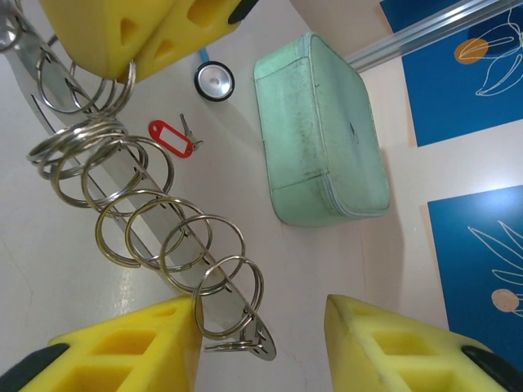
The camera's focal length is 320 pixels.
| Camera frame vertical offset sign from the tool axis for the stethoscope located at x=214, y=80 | up |
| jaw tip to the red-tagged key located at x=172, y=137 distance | 24.9 centimeters |
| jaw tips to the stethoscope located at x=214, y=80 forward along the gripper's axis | 31.2 centimeters |
